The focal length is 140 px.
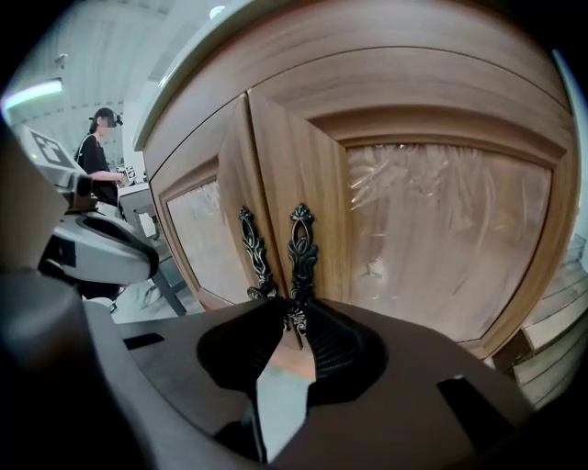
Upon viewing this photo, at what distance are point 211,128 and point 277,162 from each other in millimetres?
71

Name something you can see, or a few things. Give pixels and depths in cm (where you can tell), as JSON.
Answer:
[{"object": "handle", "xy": [300, 245], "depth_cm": 9.8}, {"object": "cabinet doors", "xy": [432, 229]}]

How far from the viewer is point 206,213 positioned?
0.461ft

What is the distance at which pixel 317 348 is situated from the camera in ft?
0.263

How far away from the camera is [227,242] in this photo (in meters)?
0.141

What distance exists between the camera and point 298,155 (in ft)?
0.257

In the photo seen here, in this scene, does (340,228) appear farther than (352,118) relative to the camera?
Yes

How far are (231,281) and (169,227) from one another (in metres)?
0.169

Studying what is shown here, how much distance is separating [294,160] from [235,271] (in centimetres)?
13.9

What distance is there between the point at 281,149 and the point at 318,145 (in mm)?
22

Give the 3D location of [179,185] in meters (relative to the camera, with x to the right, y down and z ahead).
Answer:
(-0.147, -0.057, 0.143)

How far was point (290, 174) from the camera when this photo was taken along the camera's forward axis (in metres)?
0.081

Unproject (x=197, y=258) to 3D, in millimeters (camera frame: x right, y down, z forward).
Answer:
(-163, 47, 202)

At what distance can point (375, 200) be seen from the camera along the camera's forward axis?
7.5 centimetres

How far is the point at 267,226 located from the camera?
100 mm

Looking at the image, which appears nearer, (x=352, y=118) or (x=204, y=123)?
(x=352, y=118)

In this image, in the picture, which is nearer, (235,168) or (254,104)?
(254,104)

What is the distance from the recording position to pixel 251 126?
0.250 ft
